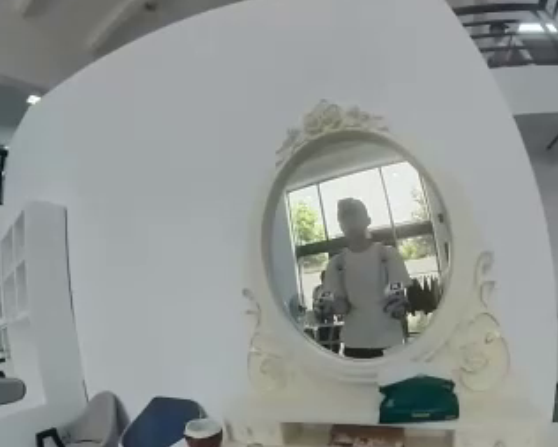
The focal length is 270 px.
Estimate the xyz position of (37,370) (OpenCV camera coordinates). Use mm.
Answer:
(-1236, 647, 889)

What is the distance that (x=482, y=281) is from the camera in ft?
1.640

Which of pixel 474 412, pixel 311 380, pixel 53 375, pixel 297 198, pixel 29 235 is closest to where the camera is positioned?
pixel 474 412

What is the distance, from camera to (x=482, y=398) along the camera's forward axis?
0.413m

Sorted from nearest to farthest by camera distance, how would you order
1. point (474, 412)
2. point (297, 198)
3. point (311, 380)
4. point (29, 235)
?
point (474, 412) → point (311, 380) → point (297, 198) → point (29, 235)

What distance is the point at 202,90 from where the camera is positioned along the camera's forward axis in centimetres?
97.5

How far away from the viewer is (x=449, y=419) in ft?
1.191

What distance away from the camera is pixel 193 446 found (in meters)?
0.452

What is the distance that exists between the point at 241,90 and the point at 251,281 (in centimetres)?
61.8

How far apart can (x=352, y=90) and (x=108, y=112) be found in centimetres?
126.0

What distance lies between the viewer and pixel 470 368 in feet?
1.485

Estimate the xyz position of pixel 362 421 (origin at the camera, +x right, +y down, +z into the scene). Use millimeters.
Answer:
(185, 383, 430)

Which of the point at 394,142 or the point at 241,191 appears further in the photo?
the point at 241,191

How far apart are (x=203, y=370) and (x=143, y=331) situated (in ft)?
1.089

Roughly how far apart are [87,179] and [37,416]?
128.0cm

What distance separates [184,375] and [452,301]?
2.766 ft

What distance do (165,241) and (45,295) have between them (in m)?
0.875

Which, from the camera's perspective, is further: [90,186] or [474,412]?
[90,186]

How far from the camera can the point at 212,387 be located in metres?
0.726

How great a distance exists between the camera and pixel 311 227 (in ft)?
2.360

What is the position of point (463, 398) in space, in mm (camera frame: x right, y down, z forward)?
(402, 325, 420)

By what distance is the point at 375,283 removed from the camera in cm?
62.5

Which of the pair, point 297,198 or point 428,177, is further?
point 297,198
